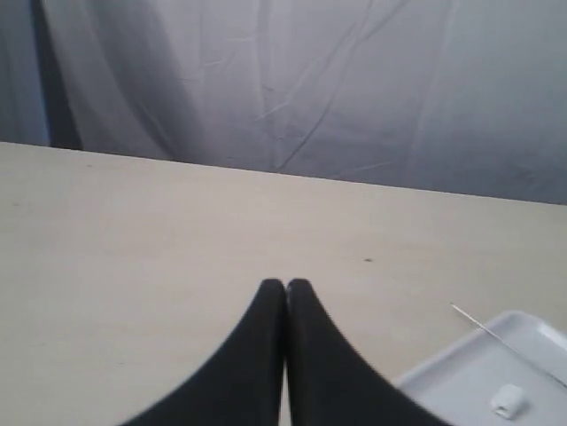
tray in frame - Yes.
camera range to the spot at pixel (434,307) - 19in.
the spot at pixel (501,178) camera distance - 35in.
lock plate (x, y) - Lock plate not visible.
